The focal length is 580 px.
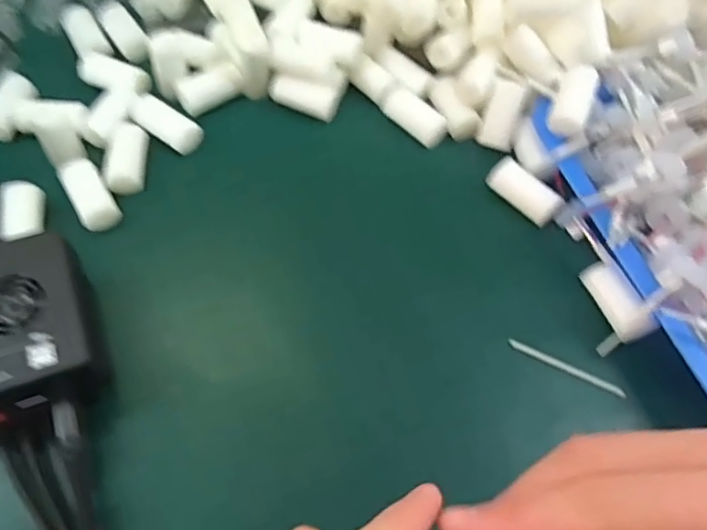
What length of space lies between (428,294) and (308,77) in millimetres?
161

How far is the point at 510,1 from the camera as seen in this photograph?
0.382 m

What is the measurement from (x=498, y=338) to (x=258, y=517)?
0.183 metres

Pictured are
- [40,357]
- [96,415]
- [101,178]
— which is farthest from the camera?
[101,178]

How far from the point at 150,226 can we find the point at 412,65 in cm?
20.5

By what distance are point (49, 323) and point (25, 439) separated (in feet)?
0.192

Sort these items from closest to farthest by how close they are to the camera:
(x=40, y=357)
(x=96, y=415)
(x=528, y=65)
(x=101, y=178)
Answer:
(x=40, y=357) → (x=96, y=415) → (x=101, y=178) → (x=528, y=65)

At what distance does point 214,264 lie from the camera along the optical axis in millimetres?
377

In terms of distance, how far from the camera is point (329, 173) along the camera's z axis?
0.393 m

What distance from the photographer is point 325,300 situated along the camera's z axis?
0.393m

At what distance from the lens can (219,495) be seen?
0.339 metres

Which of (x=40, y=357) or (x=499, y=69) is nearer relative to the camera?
(x=40, y=357)

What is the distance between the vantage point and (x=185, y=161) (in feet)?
1.229

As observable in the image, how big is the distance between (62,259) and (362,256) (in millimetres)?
192

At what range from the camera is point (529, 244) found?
0.371m

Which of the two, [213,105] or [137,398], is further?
[213,105]

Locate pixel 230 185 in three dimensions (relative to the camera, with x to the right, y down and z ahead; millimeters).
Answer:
(-83, -53, 383)

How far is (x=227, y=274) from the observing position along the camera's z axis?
0.379 metres

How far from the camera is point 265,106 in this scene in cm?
39.3

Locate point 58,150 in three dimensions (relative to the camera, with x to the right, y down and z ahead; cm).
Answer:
(-17.6, -6.8, 33.3)

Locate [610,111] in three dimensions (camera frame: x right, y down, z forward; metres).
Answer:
(0.153, -0.092, 0.369)

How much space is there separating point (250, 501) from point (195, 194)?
196mm
